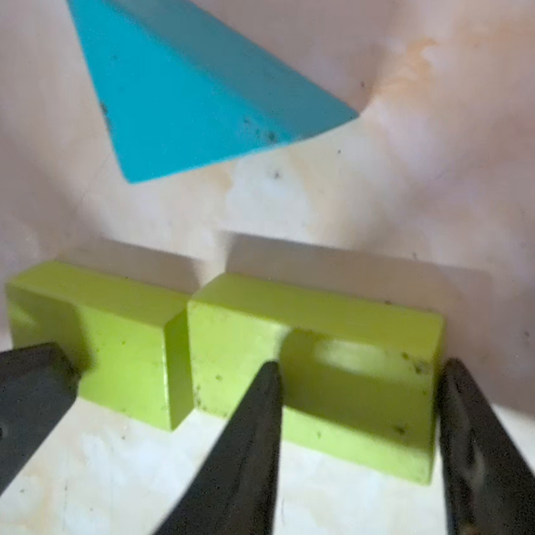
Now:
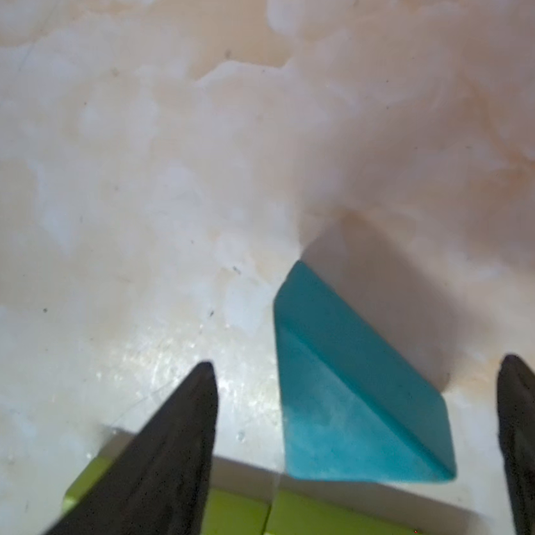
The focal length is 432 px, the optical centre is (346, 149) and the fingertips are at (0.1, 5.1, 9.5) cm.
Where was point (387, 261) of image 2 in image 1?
out of view
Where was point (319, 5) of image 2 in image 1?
out of view
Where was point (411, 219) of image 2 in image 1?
out of view
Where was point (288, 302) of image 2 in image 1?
out of view
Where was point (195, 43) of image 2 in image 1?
out of view
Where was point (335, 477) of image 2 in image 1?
[175, 168]
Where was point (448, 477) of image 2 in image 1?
[291, 136]
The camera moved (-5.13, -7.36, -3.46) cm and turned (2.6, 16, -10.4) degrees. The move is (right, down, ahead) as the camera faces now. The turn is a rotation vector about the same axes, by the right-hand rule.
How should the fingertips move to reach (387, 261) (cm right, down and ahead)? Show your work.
Same point in image 1: out of view, so can't triangulate
Estimated depth ≈ 12.7 cm
Right of the camera ≈ 1.2 cm
Down from the camera ≈ 3.1 cm
Offset = (right, down, depth) − fingertips = (1.2, 3.1, 12.7) − (0.1, 5.1, 9.5) = (1.1, -2.0, 3.2) cm
Would closing now pinch that exact spot? no
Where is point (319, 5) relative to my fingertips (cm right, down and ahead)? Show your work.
Same point in image 1: out of view, so can't triangulate
Estimated depth ≈ 12.2 cm
Right of the camera ≈ -0.8 cm
Down from the camera ≈ -3.8 cm
Offset = (right, down, depth) − fingertips = (-0.8, -3.8, 12.2) − (0.1, 5.1, 9.5) = (-0.9, -8.9, 2.7) cm
Would closing now pinch that exact spot? no
